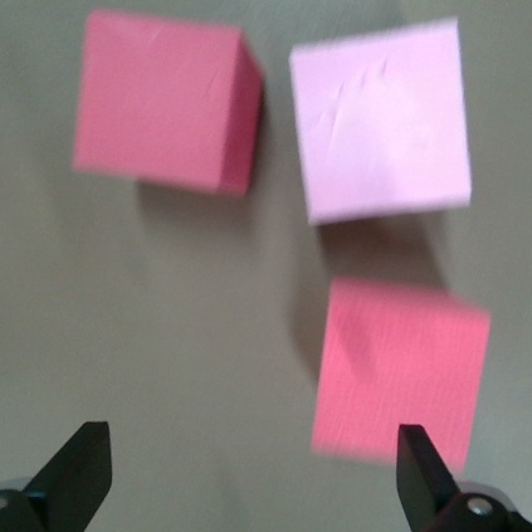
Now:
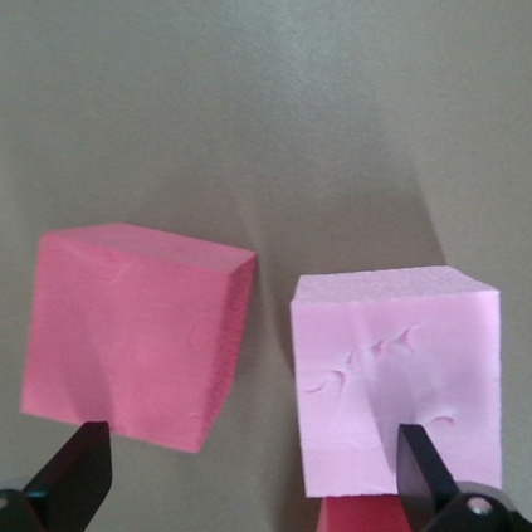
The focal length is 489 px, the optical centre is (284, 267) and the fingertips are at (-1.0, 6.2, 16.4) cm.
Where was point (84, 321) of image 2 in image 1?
[124, 82]
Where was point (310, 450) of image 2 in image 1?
[312, 177]
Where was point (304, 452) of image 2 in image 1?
[308, 179]
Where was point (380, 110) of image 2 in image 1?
out of view
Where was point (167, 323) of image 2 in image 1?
[190, 79]
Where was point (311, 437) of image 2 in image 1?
[312, 165]
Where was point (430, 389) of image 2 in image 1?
[405, 116]
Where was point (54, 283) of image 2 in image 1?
[100, 52]
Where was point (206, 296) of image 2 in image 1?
[221, 53]
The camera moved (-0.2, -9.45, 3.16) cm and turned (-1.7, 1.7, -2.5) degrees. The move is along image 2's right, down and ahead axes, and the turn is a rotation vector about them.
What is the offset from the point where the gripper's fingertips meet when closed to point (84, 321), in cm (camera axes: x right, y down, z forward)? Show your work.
Same point in image 1: (124, 82)
Lens distortion: small
Corrected for the turn = (124, 82) rotated by (1.7, -1.7, 2.5) degrees = (114, 56)
Shift in y = 56 - 321 = -265 px
Pixels from centre = 56 - 267 = -211 px
Depth = (focal length * move down - pixels from centre * move ahead) / shift = (489 * (-9.45) - (-211) * 3.16) / (-265) = (-4621.05 - (-666.76)) / (-265) = -3954.29 / (-265) = 14.9 cm
Right of the camera = (x - centre x) * depth / focal length = (84 - 284) * 14.9 / 489 = -6.1 cm
Down from the camera = (y - centre y) * depth / focal length = (321 - 267) * 14.9 / 489 = 1.6 cm
From the fingertips = (right, down, depth) - fingertips = (-6.1, 1.6, 14.9) - (-1.0, 6.2, 16.4) = (-5.1, -4.6, -1.5) cm
Between the fingers? no
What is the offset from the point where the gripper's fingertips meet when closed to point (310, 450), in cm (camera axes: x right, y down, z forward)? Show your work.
Same point in image 1: (312, 177)
Lens distortion: small
Corrected for the turn = (312, 177) rotated by (1.7, -1.7, 2.5) degrees = (302, 163)
Shift in y = 163 - 450 = -287 px
Pixels from centre = 163 - 267 = -104 px
Depth = (focal length * move down - pixels from centre * move ahead) / shift = (489 * (-9.45) - (-104) * 3.16) / (-287) = (-4621.05 - (-328.64)) / (-287) = -4292.41 / (-287) = 15.0 cm
Right of the camera = (x - centre x) * depth / focal length = (310 - 284) * 15.0 / 489 = 0.8 cm
Down from the camera = (y - centre y) * depth / focal length = (450 - 267) * 15.0 / 489 = 5.6 cm
From the fingertips = (right, down, depth) - fingertips = (0.8, 5.6, 15.0) - (-1.0, 6.2, 16.4) = (1.8, -0.6, -1.4) cm
Between the fingers? yes
